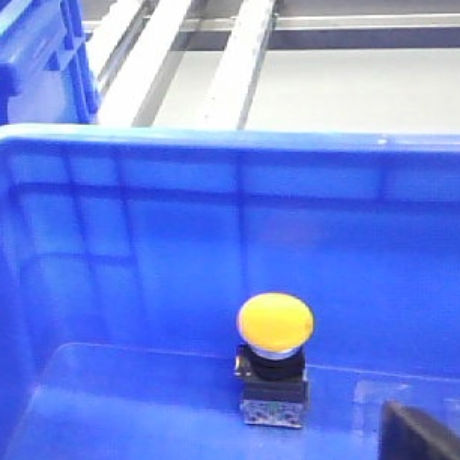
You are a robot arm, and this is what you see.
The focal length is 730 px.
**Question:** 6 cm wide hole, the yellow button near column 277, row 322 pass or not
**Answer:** Yes.

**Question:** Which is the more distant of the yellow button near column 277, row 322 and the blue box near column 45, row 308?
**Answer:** blue box

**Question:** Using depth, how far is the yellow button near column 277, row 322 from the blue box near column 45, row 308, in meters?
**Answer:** 0.148

